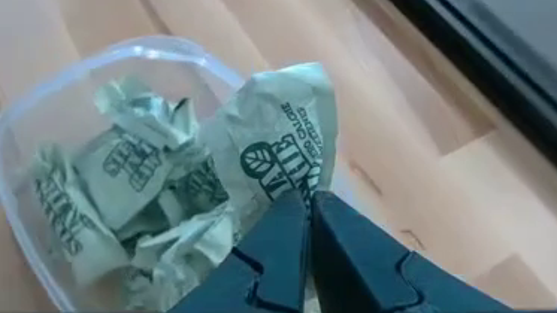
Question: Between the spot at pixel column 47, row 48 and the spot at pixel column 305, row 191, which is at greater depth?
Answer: The spot at pixel column 47, row 48.

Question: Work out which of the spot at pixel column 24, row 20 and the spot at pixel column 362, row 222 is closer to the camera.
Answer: The spot at pixel column 362, row 222.

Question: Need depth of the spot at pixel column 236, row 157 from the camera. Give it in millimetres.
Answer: 108mm.

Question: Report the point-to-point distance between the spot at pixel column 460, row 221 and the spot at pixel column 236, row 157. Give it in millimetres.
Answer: 152mm.

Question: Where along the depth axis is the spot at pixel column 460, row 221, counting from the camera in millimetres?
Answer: 225mm.

